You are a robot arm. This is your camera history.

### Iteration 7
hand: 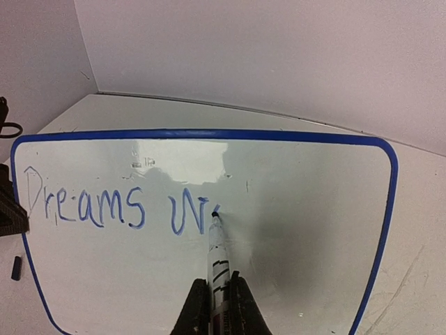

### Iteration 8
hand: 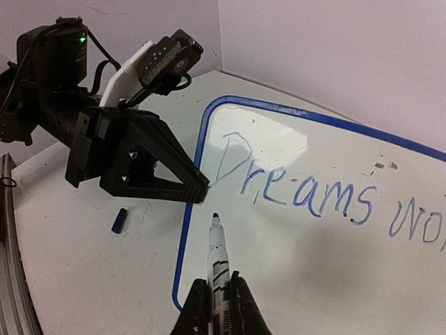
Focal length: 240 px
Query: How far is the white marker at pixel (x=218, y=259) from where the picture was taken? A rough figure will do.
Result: 105 millimeters
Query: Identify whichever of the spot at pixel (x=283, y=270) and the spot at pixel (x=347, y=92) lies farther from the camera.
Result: the spot at pixel (x=347, y=92)
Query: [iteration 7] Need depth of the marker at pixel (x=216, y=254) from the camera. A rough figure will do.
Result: 106 millimeters
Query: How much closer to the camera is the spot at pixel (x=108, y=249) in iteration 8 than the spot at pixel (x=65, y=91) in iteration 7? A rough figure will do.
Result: 354 millimeters
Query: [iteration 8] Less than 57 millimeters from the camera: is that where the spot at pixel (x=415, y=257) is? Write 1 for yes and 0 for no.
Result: 0
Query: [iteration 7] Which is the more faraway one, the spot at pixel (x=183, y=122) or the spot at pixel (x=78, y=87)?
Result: the spot at pixel (x=78, y=87)
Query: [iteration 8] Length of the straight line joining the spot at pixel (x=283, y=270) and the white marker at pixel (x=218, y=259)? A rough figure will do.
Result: 87 millimeters
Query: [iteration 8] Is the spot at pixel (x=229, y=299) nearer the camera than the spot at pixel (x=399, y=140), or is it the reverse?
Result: the spot at pixel (x=229, y=299)
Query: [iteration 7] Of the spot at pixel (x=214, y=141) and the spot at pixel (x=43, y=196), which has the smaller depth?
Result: the spot at pixel (x=214, y=141)
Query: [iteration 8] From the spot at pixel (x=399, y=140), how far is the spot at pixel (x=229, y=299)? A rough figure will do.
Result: 138 millimeters
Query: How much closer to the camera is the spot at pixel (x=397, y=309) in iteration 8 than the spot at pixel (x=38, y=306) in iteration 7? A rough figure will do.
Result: 97 millimeters
